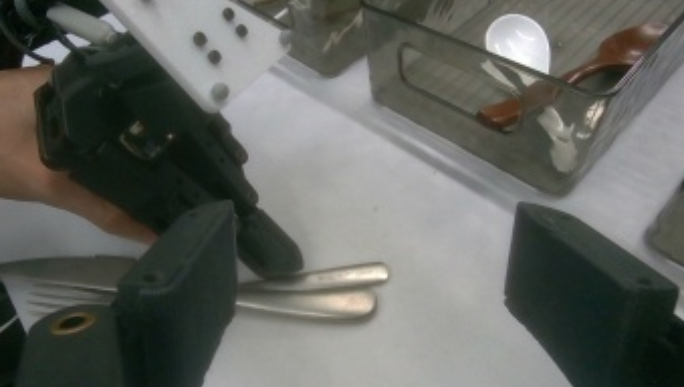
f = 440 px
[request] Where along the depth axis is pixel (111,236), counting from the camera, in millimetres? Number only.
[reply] 277
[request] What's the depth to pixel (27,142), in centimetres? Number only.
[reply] 18.2
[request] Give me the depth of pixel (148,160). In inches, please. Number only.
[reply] 7.0
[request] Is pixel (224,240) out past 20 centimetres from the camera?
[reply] no
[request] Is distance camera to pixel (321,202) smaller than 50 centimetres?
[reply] yes
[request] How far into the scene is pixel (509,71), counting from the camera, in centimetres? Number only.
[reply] 21.5
